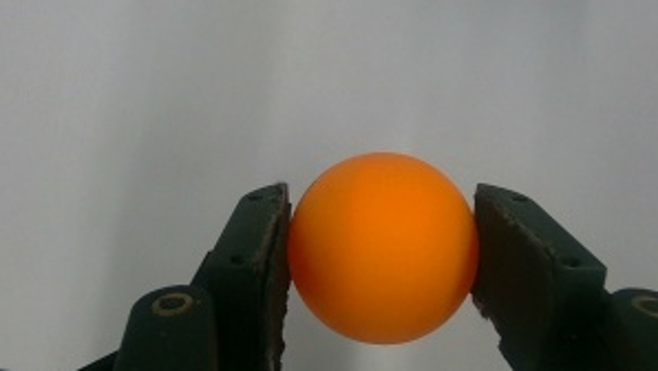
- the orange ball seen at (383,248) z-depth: 8 centimetres
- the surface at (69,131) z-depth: 21 centimetres
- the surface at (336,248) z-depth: 8 centimetres
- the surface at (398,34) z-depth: 20 centimetres
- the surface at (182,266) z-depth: 19 centimetres
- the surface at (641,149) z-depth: 18 centimetres
